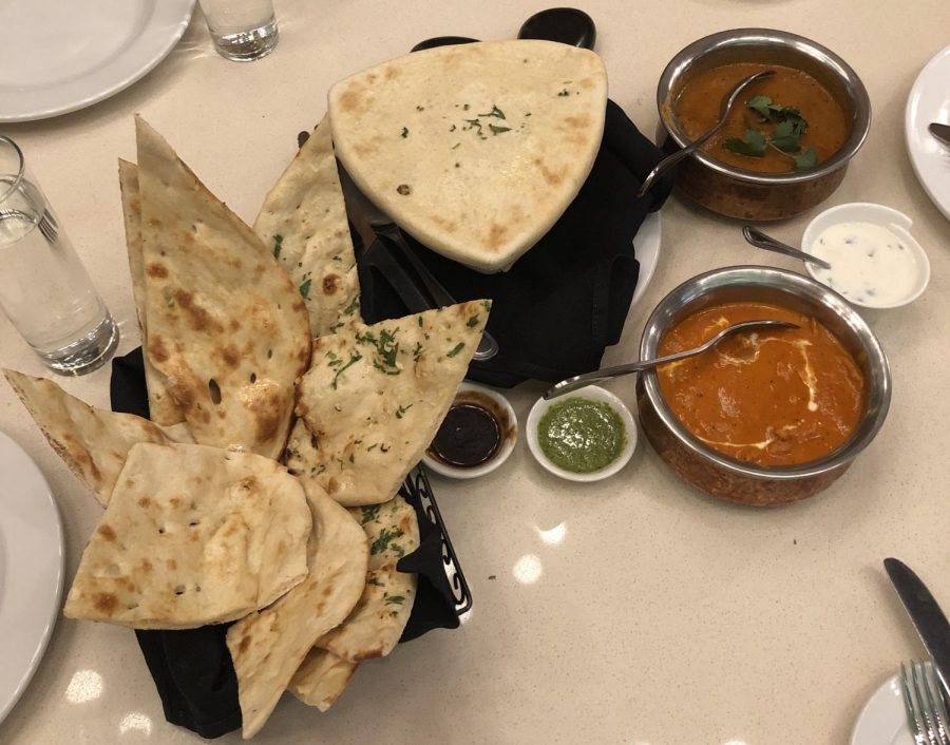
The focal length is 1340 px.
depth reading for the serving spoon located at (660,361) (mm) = 793
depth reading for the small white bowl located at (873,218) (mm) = 886
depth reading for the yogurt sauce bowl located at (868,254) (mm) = 874
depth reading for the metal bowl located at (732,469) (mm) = 760
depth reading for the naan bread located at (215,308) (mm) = 758
